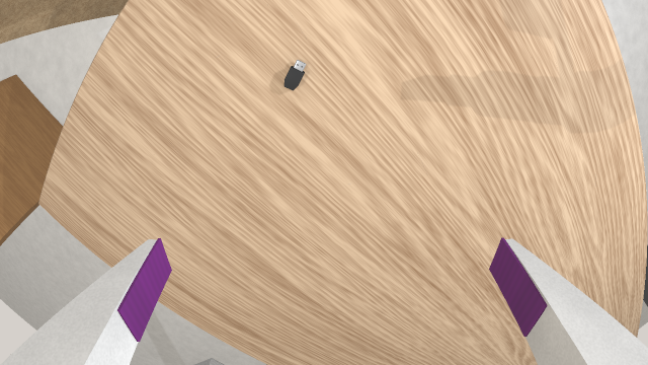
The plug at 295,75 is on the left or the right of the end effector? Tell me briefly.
left

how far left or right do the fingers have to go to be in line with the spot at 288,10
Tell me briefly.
Something like 2.9 cm left.

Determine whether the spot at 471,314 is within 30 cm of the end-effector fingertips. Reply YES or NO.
NO

